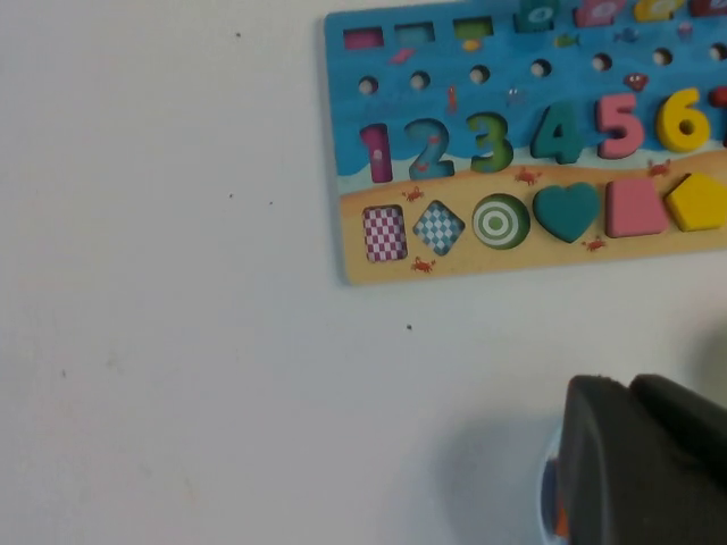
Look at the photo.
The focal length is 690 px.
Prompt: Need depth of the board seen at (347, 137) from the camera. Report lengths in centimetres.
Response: 42.1

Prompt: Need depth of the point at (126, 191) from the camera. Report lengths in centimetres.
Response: 41.8

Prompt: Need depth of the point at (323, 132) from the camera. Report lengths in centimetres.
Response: 42.2

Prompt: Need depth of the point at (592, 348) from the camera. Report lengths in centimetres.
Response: 40.6

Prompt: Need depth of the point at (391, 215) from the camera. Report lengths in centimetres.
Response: 41.3

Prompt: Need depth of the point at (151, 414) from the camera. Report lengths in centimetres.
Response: 39.5

